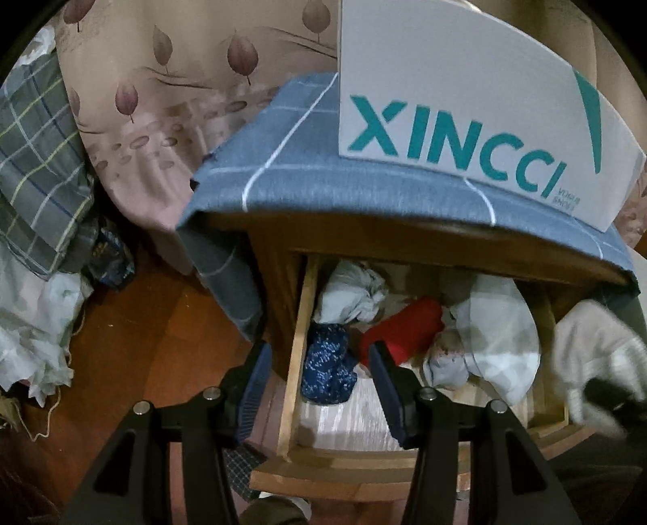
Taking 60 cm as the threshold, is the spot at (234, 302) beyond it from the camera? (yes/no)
No
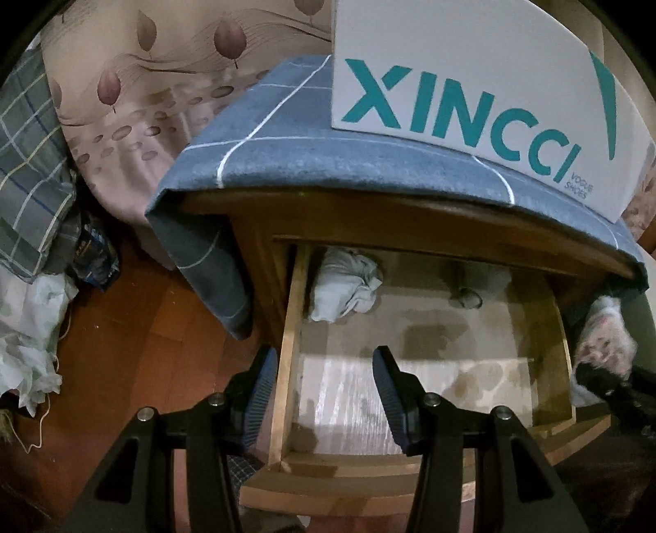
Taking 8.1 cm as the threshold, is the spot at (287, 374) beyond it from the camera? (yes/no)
Yes
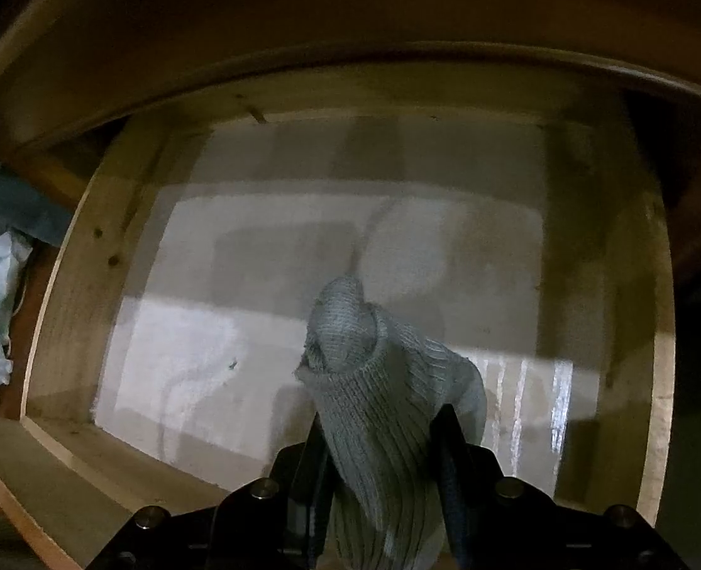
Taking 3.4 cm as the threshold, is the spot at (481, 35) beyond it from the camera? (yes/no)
Yes
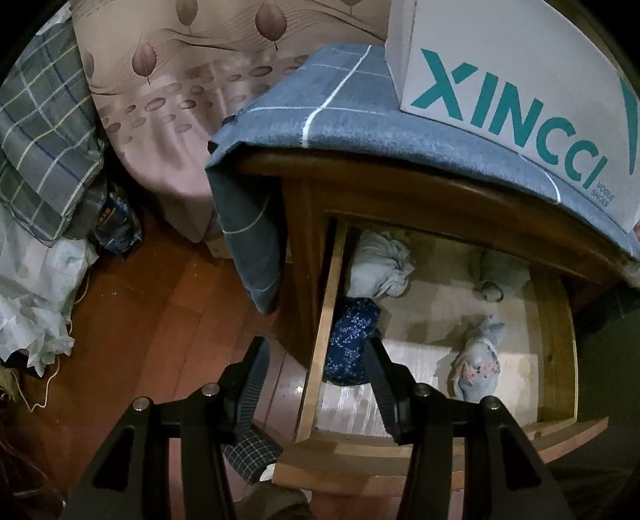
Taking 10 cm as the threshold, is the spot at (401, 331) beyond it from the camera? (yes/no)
Yes
